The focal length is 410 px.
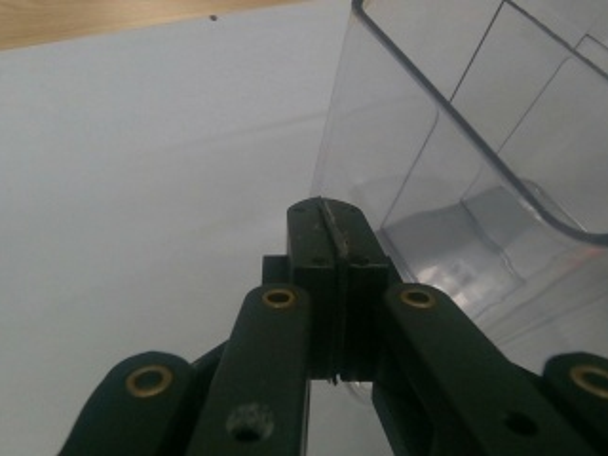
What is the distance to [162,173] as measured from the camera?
18.0 centimetres

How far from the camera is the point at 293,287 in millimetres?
78

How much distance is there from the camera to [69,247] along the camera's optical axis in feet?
0.51

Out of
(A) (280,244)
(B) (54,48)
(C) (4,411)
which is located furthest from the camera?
(B) (54,48)

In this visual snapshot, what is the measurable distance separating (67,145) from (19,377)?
0.10 metres

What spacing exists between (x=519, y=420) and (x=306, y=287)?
0.04 meters

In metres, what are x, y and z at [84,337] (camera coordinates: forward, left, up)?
(0.137, 0.075, -0.038)

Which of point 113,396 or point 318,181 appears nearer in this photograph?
point 113,396

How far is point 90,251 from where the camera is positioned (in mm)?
155

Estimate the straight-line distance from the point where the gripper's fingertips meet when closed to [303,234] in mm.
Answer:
16

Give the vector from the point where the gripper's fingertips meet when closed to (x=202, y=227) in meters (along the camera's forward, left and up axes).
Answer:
(0.056, 0.045, 0.002)

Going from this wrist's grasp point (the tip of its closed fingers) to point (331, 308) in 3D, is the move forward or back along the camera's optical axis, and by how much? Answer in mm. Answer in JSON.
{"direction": "back", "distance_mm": 29}

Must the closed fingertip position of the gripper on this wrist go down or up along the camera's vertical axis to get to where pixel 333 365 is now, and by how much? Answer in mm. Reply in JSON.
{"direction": "down", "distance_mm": 26}

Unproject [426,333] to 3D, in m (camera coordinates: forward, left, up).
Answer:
(0.067, -0.020, -0.017)

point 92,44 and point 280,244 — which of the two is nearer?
point 280,244

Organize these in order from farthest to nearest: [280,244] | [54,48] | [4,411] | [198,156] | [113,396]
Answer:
[54,48], [198,156], [280,244], [4,411], [113,396]

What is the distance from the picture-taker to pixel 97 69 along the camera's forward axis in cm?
21.1

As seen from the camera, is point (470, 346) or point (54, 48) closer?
point (470, 346)

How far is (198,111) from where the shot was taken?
0.674 feet

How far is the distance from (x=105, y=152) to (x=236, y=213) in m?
0.07

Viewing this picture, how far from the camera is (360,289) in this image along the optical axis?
0.272 ft

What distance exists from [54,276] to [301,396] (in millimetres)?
131

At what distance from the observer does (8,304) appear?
139 millimetres

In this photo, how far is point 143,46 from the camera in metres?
0.23

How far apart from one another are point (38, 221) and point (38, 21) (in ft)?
0.59

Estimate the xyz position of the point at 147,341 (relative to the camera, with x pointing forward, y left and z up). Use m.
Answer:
(0.139, 0.054, -0.039)
